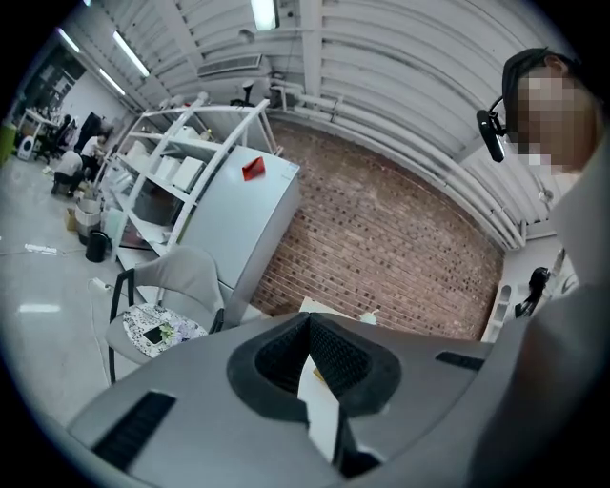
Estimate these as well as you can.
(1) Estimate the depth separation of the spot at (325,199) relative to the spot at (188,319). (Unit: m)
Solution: 0.95 m
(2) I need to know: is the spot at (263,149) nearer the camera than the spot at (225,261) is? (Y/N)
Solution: N
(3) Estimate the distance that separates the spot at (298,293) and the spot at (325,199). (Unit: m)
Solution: 1.01 m
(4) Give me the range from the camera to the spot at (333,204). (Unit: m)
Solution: 1.49 m
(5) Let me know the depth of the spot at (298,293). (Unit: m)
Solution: 1.38 m
